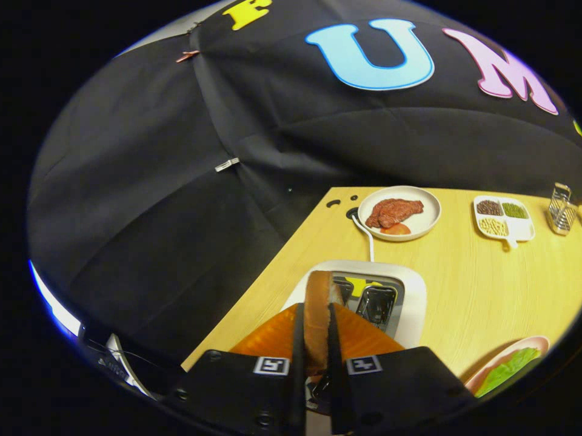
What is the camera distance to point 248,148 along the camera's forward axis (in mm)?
739

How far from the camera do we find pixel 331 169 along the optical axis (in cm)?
66.0

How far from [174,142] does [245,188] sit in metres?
0.378

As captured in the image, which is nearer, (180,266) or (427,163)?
(427,163)

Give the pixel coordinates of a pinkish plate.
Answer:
(530,343)

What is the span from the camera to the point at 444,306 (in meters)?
0.200

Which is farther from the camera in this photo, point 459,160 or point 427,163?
point 427,163

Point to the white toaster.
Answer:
[412,303]

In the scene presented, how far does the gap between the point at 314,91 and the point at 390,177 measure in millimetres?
389

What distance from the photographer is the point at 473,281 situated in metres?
0.202

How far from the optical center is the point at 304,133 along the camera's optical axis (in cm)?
60.8

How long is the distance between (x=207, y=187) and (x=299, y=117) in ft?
1.430

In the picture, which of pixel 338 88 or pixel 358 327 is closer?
pixel 358 327

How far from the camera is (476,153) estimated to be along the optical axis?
1.055 feet

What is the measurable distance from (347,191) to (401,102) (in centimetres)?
36.5

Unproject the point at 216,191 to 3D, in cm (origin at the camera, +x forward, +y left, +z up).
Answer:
(72.8, 29.2, 12.0)

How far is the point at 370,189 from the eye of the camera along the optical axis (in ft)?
1.885

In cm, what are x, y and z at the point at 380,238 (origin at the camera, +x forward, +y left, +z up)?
(38.5, -18.7, -5.0)

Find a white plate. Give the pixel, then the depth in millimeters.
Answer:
[431,221], 354 millimeters

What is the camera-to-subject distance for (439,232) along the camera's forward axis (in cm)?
32.7

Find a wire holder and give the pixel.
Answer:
(561,211)
